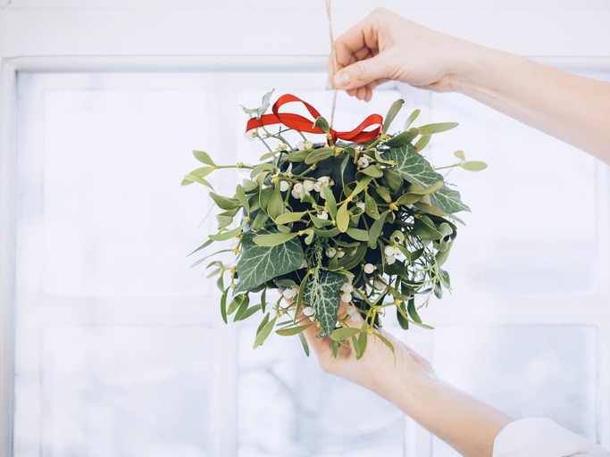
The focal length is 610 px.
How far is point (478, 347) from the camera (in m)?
1.090
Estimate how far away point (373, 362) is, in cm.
83.5
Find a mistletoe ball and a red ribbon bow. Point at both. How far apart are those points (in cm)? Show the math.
Mistletoe ball: pixel (333, 225), depth ~ 70.6 cm
Red ribbon bow: pixel (309, 124), depth ~ 74.9 cm
Difference across the image ~ 12.9 cm
Depth difference = 74.9 - 70.6 = 4.3 cm
Total distance = sqrt(difference across the image**2 + depth difference**2) = sqrt(12.9**2 + 4.3**2) = 13.6 cm
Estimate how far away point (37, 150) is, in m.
1.080
